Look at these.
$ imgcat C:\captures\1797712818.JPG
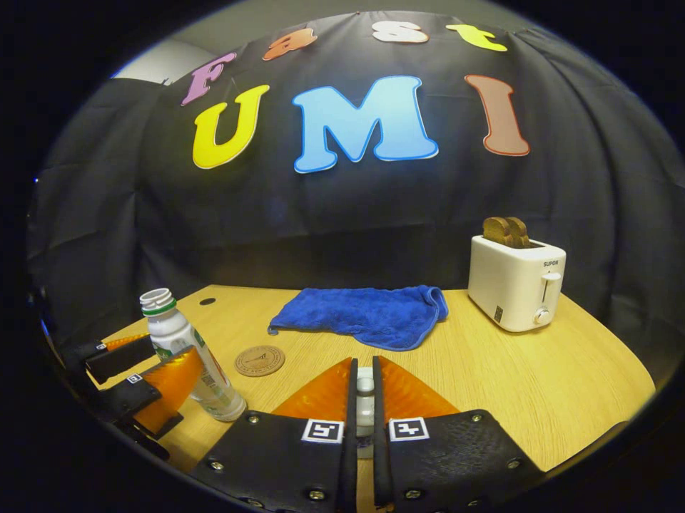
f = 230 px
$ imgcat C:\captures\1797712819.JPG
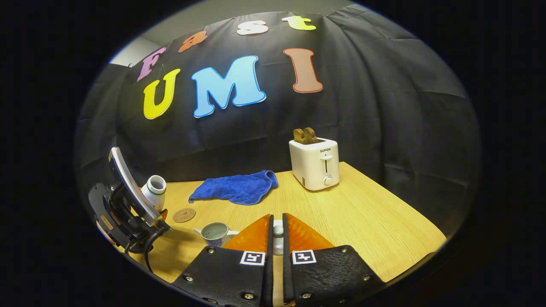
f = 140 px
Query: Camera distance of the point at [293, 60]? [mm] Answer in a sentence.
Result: It's roughly 528mm from the lens.
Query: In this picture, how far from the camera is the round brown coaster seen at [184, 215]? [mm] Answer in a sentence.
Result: The round brown coaster seen at [184, 215] sits about 347mm away.
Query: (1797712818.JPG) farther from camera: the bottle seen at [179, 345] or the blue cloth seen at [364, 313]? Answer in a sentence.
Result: It's the blue cloth.
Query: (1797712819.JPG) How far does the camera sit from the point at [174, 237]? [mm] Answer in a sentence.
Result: It's 235mm away.
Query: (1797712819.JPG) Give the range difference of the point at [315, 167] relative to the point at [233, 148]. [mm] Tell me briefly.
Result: Looks like -247mm.
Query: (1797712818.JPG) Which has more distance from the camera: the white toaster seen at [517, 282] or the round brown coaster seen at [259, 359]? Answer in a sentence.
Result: The round brown coaster is deeper.
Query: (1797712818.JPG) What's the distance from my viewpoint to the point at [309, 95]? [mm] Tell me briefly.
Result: Estimated at 506mm.
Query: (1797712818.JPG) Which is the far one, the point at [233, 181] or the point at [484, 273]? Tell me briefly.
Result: the point at [233, 181]
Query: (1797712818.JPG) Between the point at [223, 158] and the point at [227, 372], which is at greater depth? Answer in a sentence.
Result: The point at [223, 158], it's more distant.
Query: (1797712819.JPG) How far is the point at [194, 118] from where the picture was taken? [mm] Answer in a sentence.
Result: I'd estimate 584mm.
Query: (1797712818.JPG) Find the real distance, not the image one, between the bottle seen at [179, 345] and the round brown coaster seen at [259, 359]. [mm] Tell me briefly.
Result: approx 208mm
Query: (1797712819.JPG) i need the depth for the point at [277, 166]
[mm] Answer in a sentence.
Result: I'd estimate 668mm.
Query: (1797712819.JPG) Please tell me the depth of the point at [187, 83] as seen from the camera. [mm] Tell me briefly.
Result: 525mm from the camera.
